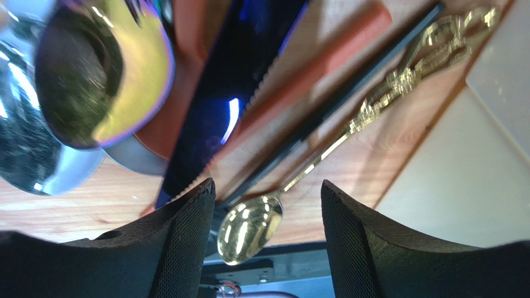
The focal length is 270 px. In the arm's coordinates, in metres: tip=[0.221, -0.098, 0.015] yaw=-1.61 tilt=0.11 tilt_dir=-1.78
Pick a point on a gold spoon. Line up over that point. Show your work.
Gold spoon: at (249, 228)
Going straight down, the gripper lands at: (265, 172)
Offset right in the picture ≈ -0.014 m
Offset up in the picture ≈ -0.063 m
Picture right, in the arm's axes = (cos(yaw), sin(yaw)) = (cos(-1.61), sin(-1.61)) = (-0.039, -0.999)
Picture up, in the arm's axes = (-sin(yaw), cos(yaw)) = (0.999, -0.039)
Move = offset right × picture right + offset up × picture up = -0.014 × (-0.039, -0.999) + (-0.063) × (0.999, -0.039) = (-0.062, 0.016) m
Goal = tip + move = (0.221, -0.098) + (-0.062, 0.016) = (0.159, -0.082) m
Length of the move = √((-0.062)² + 0.016²) = 0.064 m
Lined up to begin with (within 0.02 m)? 0.064 ≥ 0.02, so no
